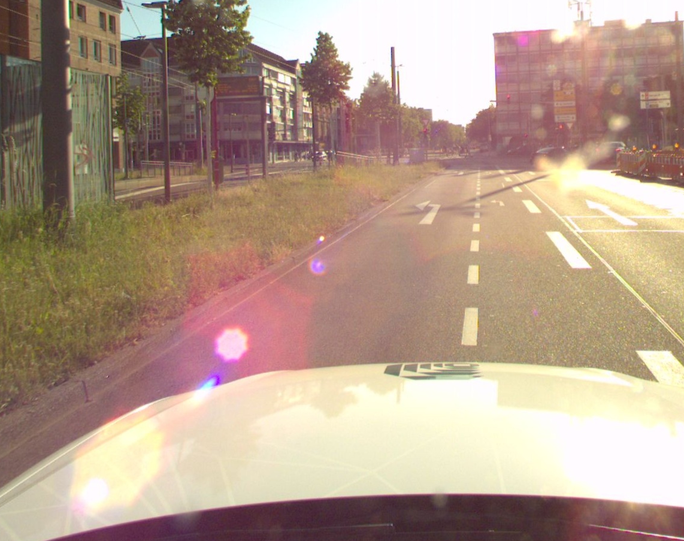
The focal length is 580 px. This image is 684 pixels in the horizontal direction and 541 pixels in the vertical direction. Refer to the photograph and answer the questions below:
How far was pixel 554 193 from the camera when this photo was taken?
17.3 meters

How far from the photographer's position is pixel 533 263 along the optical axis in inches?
290

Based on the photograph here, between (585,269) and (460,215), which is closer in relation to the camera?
(585,269)

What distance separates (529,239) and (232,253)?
4761mm

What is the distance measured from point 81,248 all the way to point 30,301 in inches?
90.3

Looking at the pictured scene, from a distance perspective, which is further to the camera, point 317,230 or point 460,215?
point 460,215

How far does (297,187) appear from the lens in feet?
57.0

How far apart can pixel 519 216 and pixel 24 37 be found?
161 ft

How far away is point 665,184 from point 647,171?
17.1 ft

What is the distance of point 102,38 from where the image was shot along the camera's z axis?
190 ft

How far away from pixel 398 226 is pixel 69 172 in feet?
18.1

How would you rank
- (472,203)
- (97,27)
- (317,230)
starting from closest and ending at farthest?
(317,230) < (472,203) < (97,27)

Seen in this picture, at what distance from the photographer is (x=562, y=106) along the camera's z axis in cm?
4721

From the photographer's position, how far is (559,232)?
9.81 m

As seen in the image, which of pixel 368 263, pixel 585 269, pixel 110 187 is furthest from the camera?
pixel 110 187

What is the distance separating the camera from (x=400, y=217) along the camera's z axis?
12652 mm

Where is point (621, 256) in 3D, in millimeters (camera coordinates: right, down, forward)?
(3847, -150, 7650)

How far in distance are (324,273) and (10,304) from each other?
3178 mm

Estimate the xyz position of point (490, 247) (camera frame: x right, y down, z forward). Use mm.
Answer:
(2273, -322, 8666)

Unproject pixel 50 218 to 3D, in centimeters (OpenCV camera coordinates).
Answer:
(-388, -76, 858)

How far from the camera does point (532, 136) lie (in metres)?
71.2

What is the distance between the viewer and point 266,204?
13099 mm

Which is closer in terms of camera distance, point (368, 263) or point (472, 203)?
point (368, 263)
